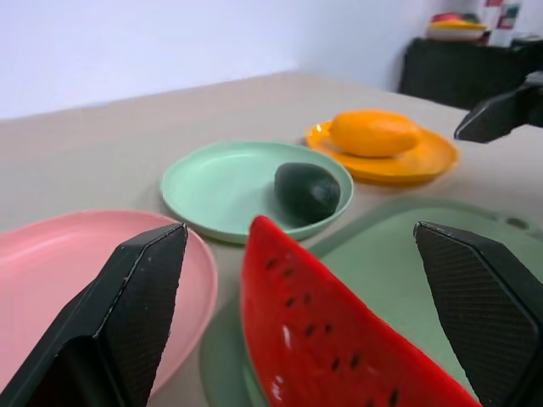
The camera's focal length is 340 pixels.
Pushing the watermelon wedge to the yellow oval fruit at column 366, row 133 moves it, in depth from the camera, farther
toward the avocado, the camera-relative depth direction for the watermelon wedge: farther
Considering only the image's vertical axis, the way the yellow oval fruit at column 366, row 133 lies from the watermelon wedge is up.
